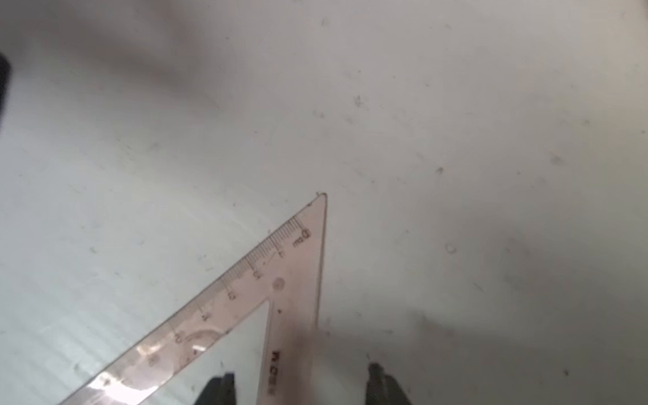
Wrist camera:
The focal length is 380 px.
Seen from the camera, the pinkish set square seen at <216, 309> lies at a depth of 4.7 inches.
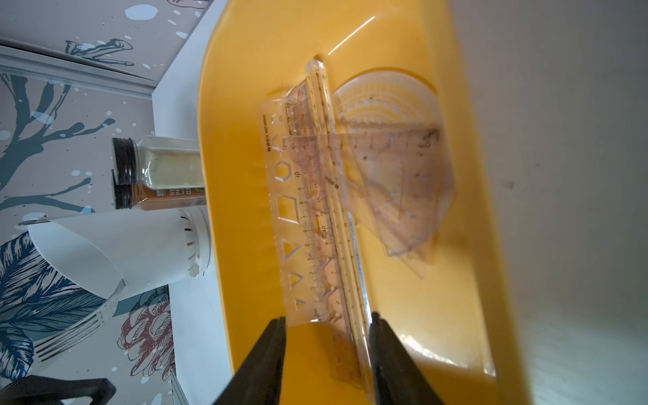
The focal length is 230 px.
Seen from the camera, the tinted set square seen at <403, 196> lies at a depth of 5.0 inches.
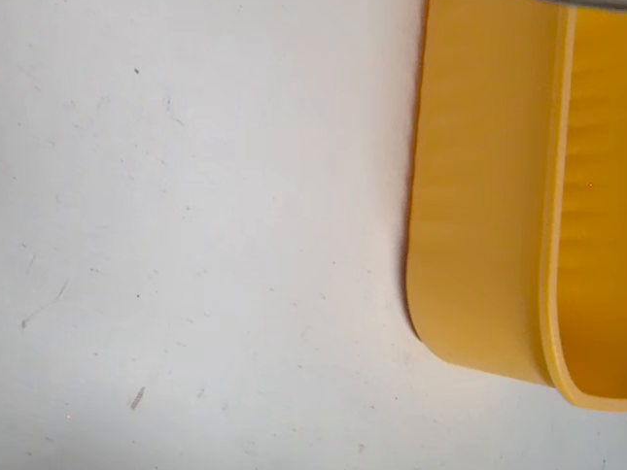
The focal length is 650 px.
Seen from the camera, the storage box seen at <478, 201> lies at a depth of 12.5 inches.
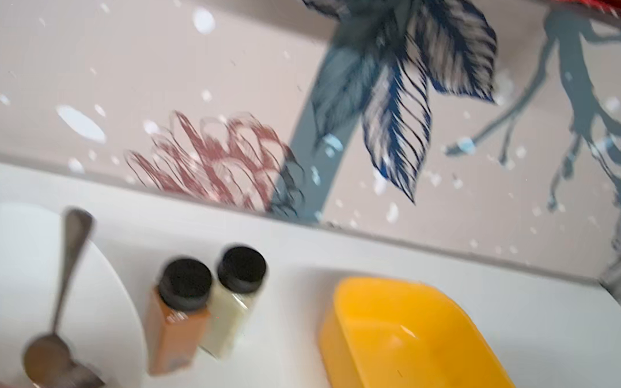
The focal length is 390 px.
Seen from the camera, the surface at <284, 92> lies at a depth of 20.4 inches.
